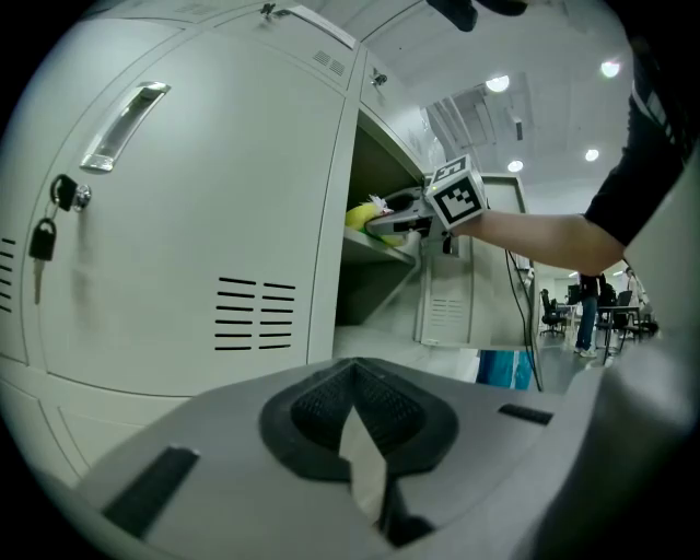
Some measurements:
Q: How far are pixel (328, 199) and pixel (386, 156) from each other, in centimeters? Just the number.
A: 26.1
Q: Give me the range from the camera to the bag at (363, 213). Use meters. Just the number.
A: 0.279
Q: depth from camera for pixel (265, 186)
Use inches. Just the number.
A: 5.1
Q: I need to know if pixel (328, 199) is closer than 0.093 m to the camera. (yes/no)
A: No
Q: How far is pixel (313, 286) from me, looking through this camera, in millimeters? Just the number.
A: 163
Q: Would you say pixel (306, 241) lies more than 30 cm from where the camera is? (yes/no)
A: No
